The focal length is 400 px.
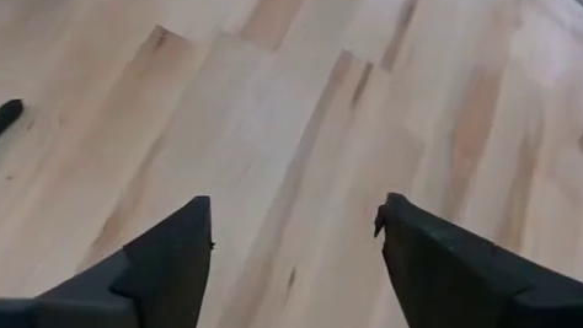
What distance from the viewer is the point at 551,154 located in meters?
0.328

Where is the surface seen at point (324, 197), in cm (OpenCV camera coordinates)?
(2.1, 2.2, 27.2)

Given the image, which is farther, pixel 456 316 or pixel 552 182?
pixel 552 182

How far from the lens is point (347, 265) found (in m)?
0.263

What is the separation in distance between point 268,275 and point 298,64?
15.2 centimetres

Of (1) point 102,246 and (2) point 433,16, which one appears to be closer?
(1) point 102,246

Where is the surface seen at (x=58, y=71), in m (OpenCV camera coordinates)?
(-0.155, -0.061, 0.251)

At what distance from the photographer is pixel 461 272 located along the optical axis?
73 mm

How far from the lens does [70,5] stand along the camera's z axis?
26.6 centimetres

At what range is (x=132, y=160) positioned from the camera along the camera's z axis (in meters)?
0.247

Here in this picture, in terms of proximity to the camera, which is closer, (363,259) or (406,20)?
(363,259)

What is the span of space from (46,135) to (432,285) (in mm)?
244

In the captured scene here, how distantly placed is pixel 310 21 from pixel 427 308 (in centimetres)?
26.6

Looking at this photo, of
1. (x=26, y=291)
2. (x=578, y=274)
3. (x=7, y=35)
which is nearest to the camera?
(x=26, y=291)

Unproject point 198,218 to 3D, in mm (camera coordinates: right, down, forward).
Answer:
(-21, 12, 88)

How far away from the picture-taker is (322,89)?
0.295 meters

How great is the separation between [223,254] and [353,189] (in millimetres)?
99

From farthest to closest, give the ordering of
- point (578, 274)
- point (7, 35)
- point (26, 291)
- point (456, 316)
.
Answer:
point (578, 274) → point (7, 35) → point (26, 291) → point (456, 316)

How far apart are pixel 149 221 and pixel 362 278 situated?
0.139 meters

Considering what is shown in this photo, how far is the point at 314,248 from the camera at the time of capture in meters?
0.261

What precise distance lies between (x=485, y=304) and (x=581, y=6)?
433 mm

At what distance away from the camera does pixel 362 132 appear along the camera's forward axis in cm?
29.3

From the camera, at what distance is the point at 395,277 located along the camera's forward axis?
0.099m
